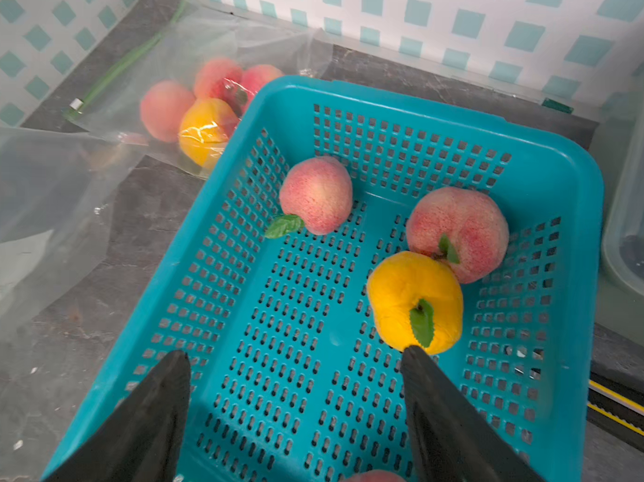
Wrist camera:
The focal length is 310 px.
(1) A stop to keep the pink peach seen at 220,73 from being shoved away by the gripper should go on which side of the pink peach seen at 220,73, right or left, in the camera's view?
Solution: left
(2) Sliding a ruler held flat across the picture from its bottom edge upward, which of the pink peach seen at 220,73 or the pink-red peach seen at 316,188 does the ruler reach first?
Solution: the pink-red peach
